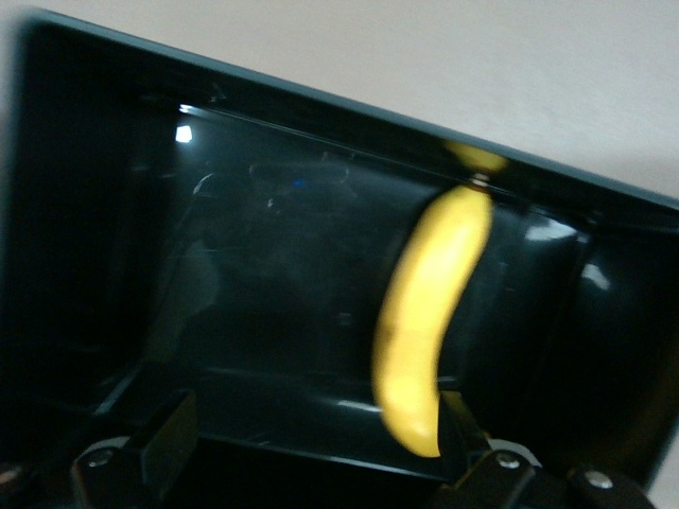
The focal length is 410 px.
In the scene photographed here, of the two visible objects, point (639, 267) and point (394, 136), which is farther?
point (639, 267)

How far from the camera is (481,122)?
10.11 inches

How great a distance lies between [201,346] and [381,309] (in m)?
0.123

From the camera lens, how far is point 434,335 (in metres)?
0.245

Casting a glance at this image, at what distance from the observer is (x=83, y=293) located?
0.759 ft

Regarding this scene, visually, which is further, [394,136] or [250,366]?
[250,366]

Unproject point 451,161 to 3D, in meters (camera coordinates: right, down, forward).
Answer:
(0.057, -0.052, 0.217)

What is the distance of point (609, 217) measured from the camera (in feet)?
0.829

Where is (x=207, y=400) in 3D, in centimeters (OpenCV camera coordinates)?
(-9.3, 9.8, 28.2)

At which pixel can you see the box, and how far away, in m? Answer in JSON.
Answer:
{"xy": [266, 266], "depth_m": 0.266}

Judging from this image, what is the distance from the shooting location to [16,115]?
154 millimetres

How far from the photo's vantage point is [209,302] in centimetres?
26.8

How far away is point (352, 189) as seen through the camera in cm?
26.0

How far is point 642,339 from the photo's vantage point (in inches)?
9.02

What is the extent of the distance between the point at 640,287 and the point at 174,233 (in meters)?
0.282

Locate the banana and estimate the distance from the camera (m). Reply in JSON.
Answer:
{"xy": [429, 317], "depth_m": 0.240}

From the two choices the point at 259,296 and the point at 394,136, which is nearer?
the point at 394,136

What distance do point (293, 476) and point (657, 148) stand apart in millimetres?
329

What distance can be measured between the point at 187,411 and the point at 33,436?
14.3 cm
